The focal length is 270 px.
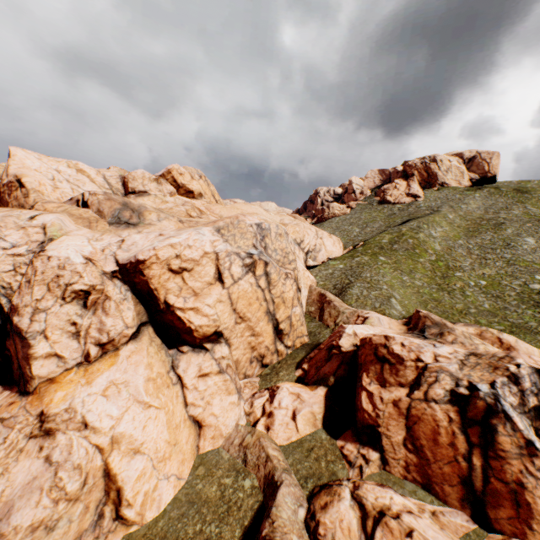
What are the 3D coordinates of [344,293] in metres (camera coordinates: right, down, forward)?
(10.66, 3.31, 38.53)

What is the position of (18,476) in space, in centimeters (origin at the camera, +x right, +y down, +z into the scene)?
(-1302, 1070, 1400)

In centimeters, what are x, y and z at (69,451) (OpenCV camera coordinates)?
(-1087, 986, 1465)

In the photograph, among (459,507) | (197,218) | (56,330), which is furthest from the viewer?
(197,218)

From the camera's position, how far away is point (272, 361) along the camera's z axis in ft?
93.6

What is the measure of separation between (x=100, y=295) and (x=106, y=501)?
1263 centimetres

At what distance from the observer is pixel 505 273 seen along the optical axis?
1644 inches

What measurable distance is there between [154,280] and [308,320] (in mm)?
21090

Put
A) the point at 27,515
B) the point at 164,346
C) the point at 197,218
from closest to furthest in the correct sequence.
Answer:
1. the point at 27,515
2. the point at 164,346
3. the point at 197,218

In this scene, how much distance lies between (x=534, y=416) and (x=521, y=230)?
53.9 metres

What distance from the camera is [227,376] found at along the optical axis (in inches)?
866

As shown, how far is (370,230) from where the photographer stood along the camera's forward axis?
234 feet

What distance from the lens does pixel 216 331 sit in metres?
22.5

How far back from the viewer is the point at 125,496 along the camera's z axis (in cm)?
1507

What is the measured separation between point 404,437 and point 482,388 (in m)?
5.39

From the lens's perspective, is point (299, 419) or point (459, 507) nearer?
point (459, 507)

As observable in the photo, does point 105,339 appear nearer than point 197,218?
Yes

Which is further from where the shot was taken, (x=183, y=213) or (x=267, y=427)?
(x=183, y=213)

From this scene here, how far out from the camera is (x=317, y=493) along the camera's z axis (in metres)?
15.4

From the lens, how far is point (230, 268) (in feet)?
80.3

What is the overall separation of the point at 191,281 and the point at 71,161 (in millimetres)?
31251

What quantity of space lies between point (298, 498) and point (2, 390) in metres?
23.1

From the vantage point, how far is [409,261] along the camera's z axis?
46219 millimetres
